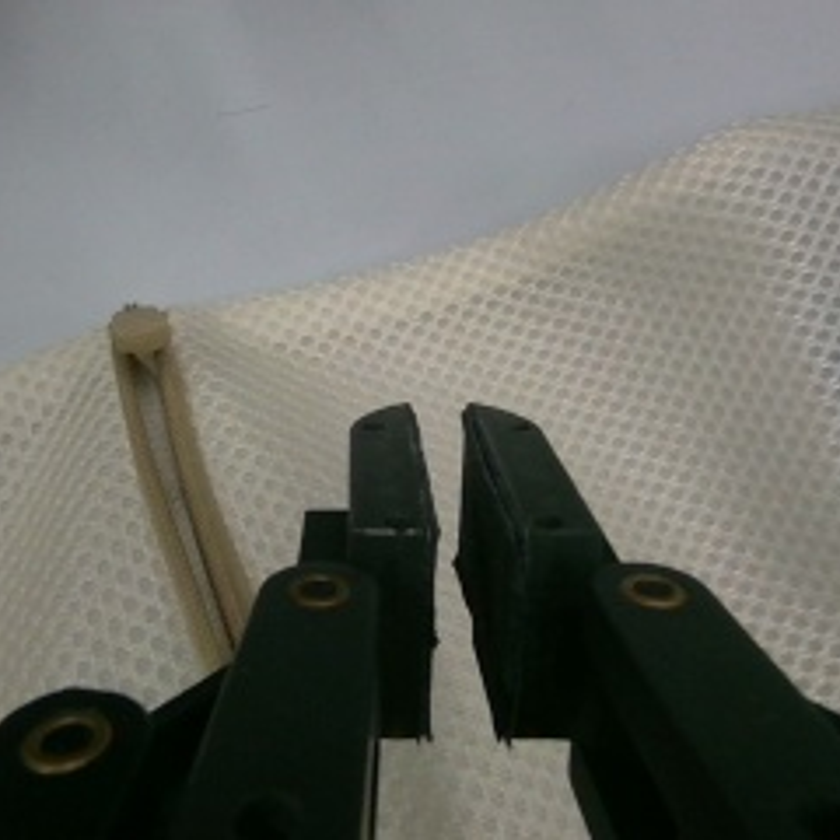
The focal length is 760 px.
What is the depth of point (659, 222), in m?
0.168
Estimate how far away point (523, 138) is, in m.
0.202
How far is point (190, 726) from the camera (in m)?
0.063
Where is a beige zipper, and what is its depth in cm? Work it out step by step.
Location: (208, 568)
Edges: (143, 496), (207, 476)
Size in the image = sqrt((207 - 143)^2 + (496 - 476)^2) = 67 px
True size: about 1.3 cm
Depth = focal length * true size / size in the image = 760 * 1.3 / 67 = 14.7 cm
